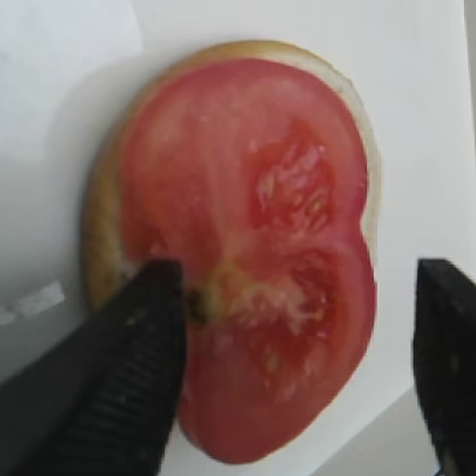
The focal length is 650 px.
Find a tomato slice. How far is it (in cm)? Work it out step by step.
Position in the image: (249, 247)
Opposite edges: (234, 59), (262, 456)
Apparent size = √((262 - 234)² + (456 - 59)²) = 398 px
Physical size ≈ 8.9 cm
Depth = focal length · physical size / apparent size = 650 · 8.9 / 398 = 14.5 cm
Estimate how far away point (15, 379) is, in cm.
7.8
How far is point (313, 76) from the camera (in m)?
0.147
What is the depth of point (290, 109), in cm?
14.3
